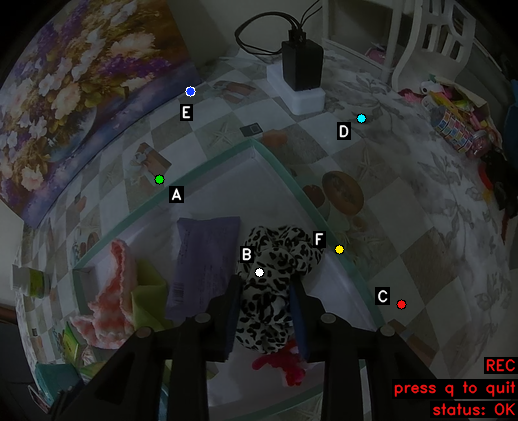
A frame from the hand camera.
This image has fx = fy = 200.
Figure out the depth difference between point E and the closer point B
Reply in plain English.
The additional distance from the camera to point E, beyond point B, is 6.8in.

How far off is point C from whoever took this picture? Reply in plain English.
Point C lies at roughly 6.0in from the camera.

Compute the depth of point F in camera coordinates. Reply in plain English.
Point F lies at roughly 5.9in from the camera.

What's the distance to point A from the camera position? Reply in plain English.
In this image, the depth of point A is roughly 8.9in.

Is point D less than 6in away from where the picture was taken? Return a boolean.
false

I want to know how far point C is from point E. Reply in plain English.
distance from point C to point E is roughly 17.7in

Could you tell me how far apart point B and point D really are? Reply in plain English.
The actual distance between point B and point D is close to 10.0in.

